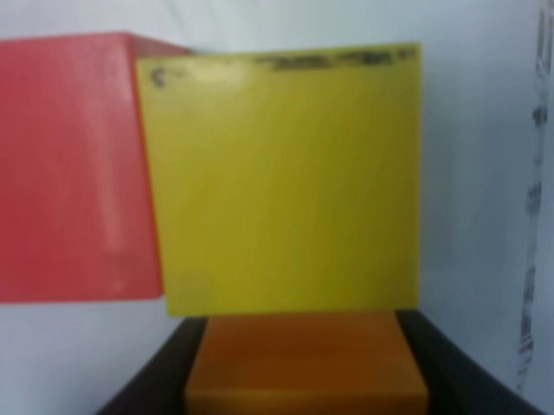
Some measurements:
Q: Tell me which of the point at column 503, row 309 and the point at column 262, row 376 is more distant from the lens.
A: the point at column 503, row 309
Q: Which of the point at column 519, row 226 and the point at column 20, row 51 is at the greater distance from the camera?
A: the point at column 519, row 226
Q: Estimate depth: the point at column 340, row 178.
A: 7.2 cm
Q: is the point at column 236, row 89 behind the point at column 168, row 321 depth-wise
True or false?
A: false
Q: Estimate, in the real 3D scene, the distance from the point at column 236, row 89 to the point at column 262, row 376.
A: 4.7 cm
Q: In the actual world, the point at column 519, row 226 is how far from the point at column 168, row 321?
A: 8.0 cm
